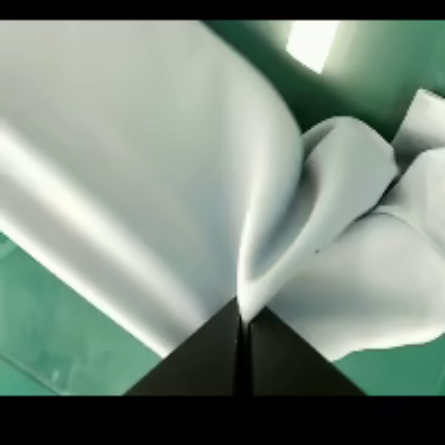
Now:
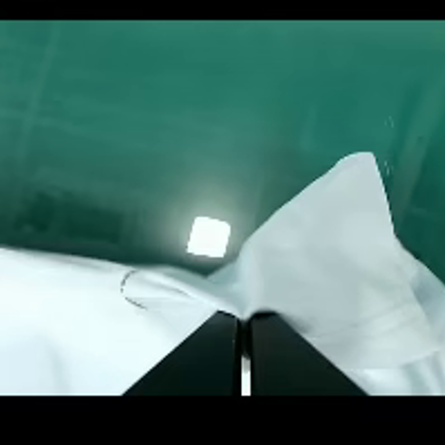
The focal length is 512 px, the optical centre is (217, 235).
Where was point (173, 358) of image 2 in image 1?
on the gripper
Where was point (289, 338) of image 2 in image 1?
on the gripper
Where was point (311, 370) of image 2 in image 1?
on the gripper
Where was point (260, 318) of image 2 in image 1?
on the gripper
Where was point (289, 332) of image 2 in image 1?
on the gripper
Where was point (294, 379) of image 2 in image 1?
on the gripper
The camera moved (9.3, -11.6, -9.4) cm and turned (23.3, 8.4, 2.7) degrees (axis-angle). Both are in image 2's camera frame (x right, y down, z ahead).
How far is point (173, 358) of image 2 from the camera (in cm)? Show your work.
Match in image 1: it moves with the camera, so can't triangulate
Depth ≈ 11.9 cm
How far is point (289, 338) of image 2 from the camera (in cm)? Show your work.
Match in image 1: it moves with the camera, so can't triangulate
Depth ≈ 13.1 cm
